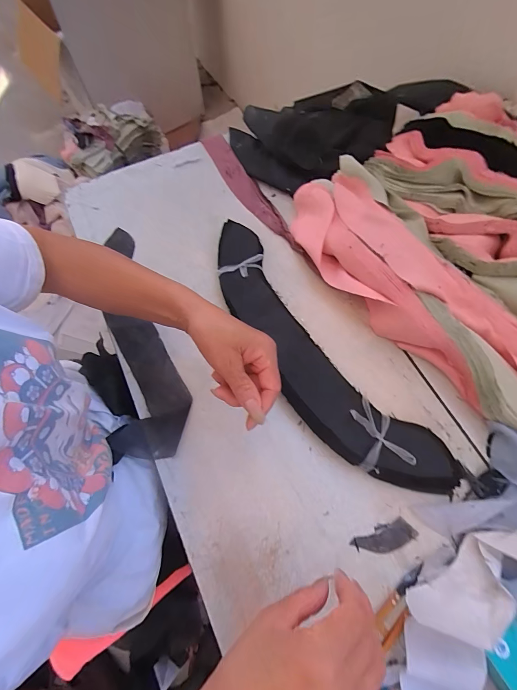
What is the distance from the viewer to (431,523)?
1.141 ft

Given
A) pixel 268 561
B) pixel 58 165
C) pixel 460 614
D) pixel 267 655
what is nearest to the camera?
pixel 267 655

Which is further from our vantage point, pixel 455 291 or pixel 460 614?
pixel 455 291

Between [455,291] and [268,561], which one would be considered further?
[455,291]

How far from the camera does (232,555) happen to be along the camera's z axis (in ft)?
1.131

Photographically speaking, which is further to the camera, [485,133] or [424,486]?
[485,133]

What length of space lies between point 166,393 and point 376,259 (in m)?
0.308

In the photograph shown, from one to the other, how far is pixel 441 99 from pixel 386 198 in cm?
20.9

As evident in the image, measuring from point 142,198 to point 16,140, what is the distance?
1230 mm

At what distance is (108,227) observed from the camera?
1.714 ft

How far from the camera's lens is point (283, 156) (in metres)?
0.542

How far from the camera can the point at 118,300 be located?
0.342 metres

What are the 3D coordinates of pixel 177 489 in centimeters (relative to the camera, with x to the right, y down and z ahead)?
(-9.1, 16.2, 37.0)

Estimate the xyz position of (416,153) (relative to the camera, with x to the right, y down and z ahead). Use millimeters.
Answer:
(235, -284, 490)

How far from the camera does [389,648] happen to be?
308 millimetres

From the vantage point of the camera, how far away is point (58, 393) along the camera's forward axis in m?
0.271

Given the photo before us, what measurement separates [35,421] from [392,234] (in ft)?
1.396

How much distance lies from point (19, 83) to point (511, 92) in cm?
174.3

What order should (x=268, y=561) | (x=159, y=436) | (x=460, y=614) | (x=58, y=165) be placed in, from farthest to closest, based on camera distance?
(x=58, y=165), (x=159, y=436), (x=268, y=561), (x=460, y=614)

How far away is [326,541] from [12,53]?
1.980 m

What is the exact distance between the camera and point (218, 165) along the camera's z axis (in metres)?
0.560

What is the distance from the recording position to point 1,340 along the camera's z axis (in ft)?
0.773

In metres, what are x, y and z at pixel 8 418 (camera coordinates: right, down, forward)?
(-0.162, 0.048, 0.214)
